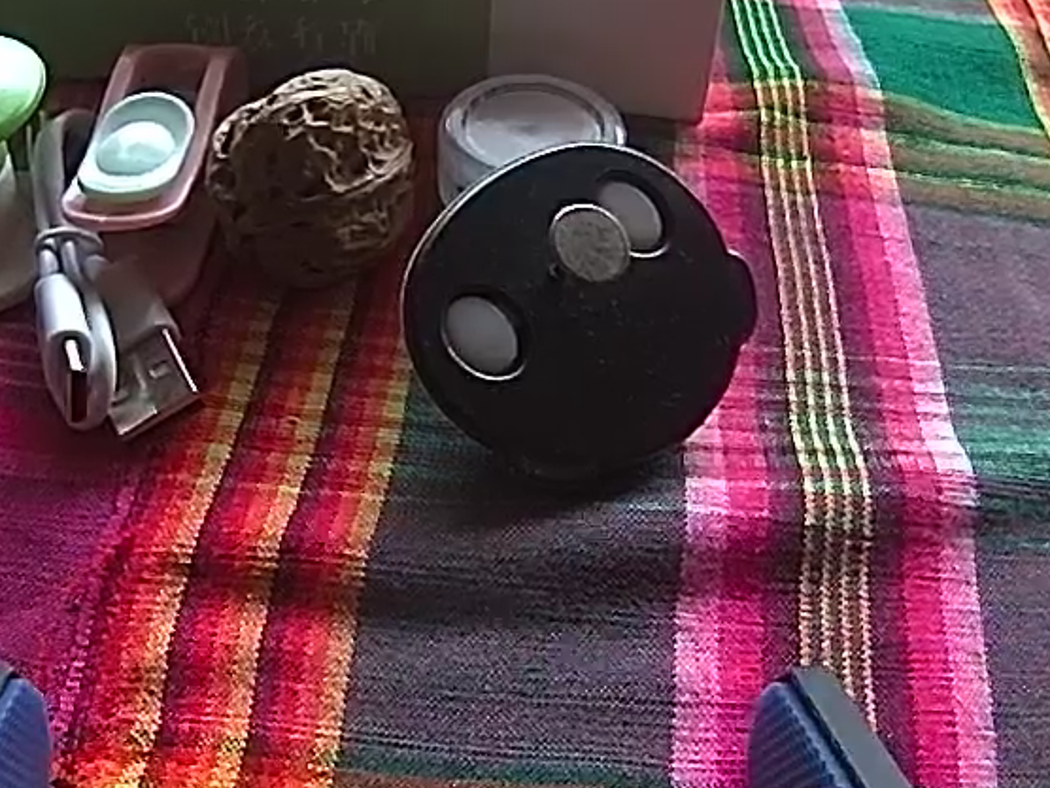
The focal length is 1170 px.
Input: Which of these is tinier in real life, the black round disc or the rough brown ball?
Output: The rough brown ball
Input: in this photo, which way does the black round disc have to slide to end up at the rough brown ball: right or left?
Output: Left
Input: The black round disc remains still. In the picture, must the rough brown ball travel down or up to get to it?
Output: Down
